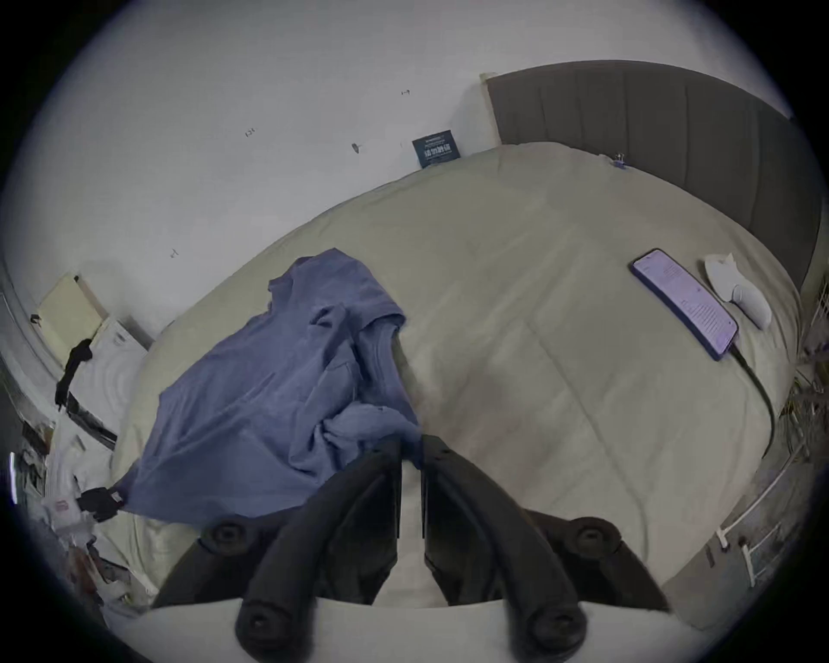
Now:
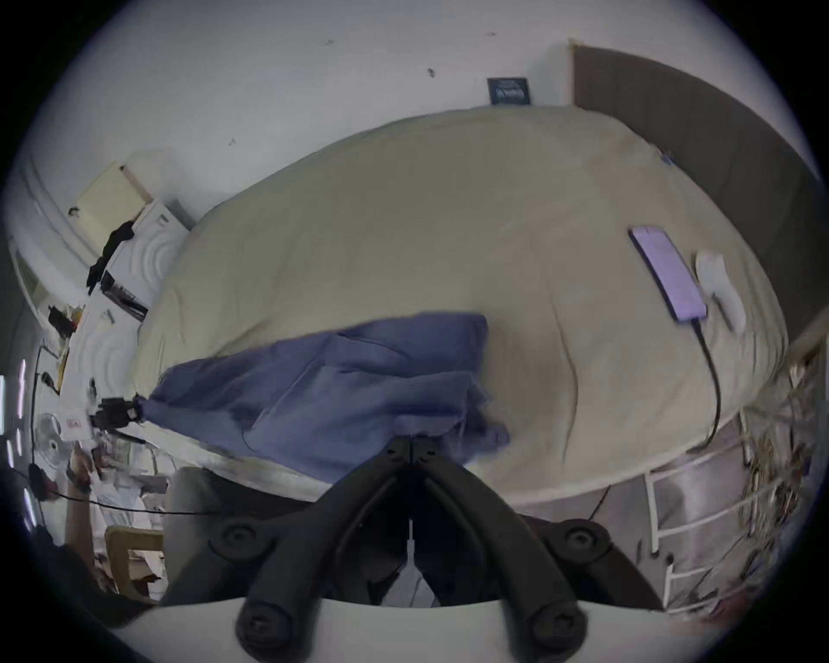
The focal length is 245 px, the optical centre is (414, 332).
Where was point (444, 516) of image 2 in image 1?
on the gripper
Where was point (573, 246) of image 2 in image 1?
[585, 315]
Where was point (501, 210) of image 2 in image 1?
[476, 292]
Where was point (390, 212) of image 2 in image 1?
hidden
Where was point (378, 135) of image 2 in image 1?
[316, 226]
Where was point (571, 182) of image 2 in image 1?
[544, 227]
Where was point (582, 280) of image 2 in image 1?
[613, 362]
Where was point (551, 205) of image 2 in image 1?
[535, 265]
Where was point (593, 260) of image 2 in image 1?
[614, 326]
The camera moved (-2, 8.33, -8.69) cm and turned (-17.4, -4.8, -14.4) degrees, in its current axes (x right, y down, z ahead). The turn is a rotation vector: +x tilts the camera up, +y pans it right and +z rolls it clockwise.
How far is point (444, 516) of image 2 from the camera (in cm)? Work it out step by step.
In image 1: it moves with the camera, so can't triangulate
Depth ≈ 6.6 cm
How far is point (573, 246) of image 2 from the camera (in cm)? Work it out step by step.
In image 1: (585, 315)
Lens distortion: too large to triangulate
Depth ≈ 26.9 cm
